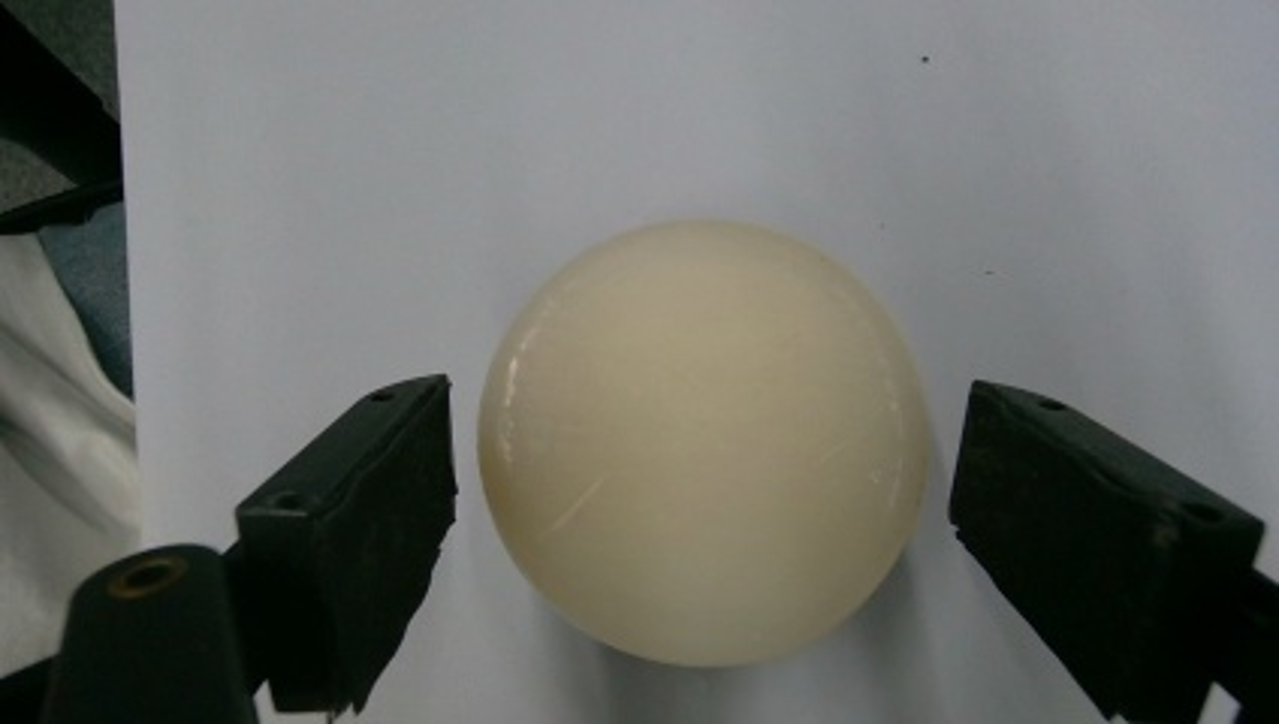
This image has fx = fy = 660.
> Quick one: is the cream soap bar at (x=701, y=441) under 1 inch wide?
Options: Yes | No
No
